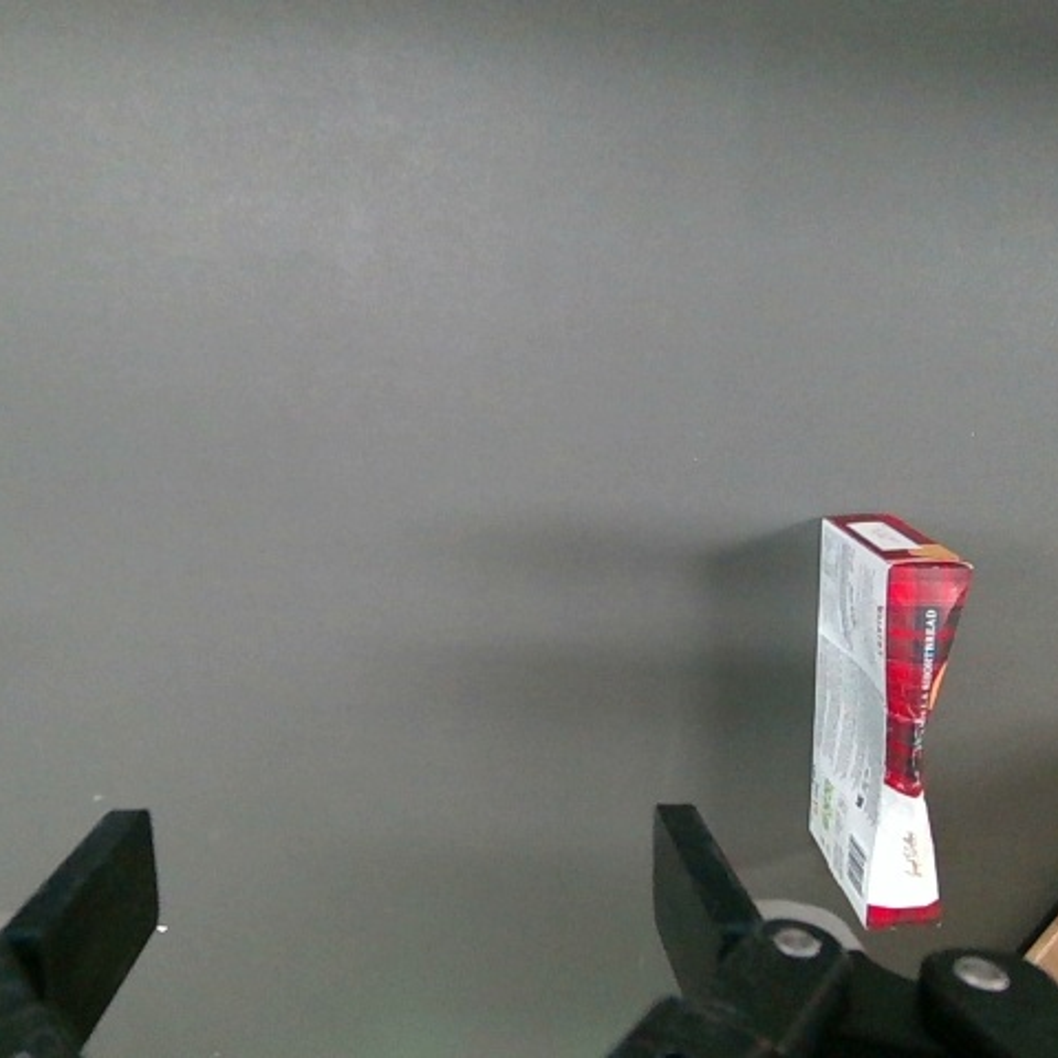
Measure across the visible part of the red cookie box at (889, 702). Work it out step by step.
Real size: about 22.7 cm
Opposite edges: (881, 929), (896, 519)
Size in pixels = sqrt((896 - 881)^2 + (929 - 519)^2) = 410 px
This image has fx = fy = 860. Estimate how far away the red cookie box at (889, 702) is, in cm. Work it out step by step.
Depth = focal length * real size / size in pixels = 860 * 22.7 / 410 = 47.6 cm
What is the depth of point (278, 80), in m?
0.464
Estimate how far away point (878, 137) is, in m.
0.459
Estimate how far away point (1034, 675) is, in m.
0.530
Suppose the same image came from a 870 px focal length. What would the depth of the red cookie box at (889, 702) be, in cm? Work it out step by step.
Depth = focal length * real size / size in pixels = 870 * 22.7 / 410 = 48.2 cm
